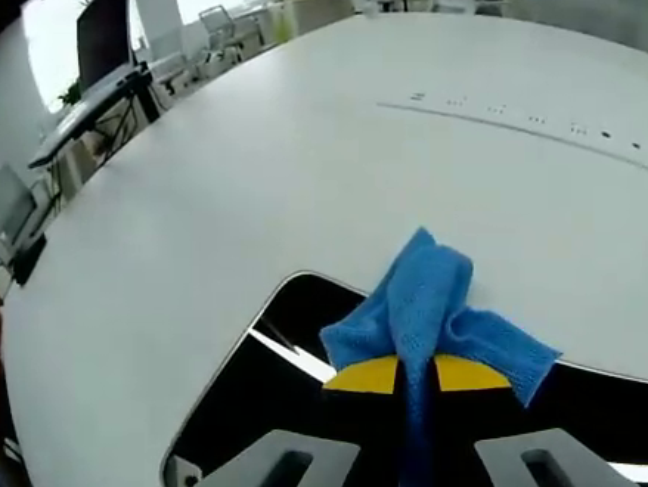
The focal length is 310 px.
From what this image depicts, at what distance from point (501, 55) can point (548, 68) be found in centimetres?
8.1

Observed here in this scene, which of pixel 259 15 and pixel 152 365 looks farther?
pixel 259 15

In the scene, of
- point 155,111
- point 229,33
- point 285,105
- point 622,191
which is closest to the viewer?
point 622,191

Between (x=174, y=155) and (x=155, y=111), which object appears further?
(x=155, y=111)

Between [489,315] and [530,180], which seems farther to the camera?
[530,180]

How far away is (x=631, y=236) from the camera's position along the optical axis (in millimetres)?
123

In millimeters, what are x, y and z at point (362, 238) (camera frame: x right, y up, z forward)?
(23, 3, 188)

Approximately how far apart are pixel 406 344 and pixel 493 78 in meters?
0.347

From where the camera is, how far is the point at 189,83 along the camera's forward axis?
3559mm

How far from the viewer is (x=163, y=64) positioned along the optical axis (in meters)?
3.287

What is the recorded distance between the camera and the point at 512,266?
14.4 cm

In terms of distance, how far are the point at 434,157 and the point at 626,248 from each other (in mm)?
156

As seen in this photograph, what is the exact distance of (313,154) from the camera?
0.265 meters

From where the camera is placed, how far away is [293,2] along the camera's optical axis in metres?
2.663

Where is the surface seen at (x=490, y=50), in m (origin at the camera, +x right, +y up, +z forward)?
(0.245, 0.305, 0.367)

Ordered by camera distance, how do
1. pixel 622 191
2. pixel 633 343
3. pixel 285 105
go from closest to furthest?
pixel 633 343, pixel 622 191, pixel 285 105

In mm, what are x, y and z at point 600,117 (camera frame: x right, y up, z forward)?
(273, 129, 203)

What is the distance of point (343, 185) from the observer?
0.226 m

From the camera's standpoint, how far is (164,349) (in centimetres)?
17.6

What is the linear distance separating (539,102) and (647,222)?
183 mm

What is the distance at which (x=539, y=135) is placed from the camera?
209mm

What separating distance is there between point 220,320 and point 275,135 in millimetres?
206

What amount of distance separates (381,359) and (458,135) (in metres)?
0.207
